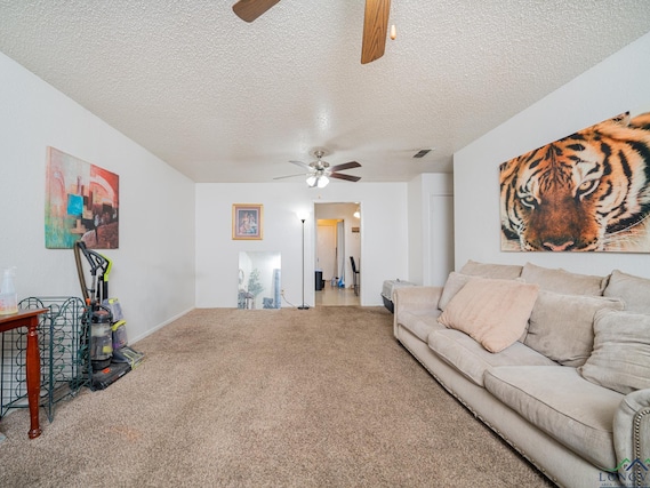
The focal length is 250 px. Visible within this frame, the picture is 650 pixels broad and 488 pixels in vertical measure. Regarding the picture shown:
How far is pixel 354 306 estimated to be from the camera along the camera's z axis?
4940mm

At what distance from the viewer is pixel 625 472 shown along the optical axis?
923 millimetres

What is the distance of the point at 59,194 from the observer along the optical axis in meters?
1.90

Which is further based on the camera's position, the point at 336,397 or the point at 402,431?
the point at 336,397

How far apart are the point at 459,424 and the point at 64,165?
11.6ft

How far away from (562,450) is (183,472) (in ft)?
5.71

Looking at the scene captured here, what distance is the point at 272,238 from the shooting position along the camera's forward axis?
4.90 m

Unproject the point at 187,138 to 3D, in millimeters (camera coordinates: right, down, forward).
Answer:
(-1638, -1240, 2832)

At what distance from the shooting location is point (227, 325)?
3.64 m

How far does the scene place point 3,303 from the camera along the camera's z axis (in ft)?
4.27

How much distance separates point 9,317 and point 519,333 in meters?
3.04

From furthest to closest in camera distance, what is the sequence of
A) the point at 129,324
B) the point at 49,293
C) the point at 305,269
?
the point at 305,269 → the point at 129,324 → the point at 49,293

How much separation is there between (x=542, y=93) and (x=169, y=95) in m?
3.11

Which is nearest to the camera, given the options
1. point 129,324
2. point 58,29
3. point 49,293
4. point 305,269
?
point 58,29

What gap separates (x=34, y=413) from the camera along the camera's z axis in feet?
4.38

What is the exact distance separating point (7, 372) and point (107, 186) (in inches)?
67.6

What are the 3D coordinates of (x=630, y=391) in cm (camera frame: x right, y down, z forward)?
(132, 65, 119)

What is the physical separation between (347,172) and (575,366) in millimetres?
3693

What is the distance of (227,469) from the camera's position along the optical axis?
1.22m

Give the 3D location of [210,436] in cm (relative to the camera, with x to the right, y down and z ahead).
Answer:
(-69, 114, 143)

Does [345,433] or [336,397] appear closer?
[345,433]

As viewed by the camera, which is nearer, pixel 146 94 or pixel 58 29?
pixel 58 29

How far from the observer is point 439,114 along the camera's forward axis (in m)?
2.51
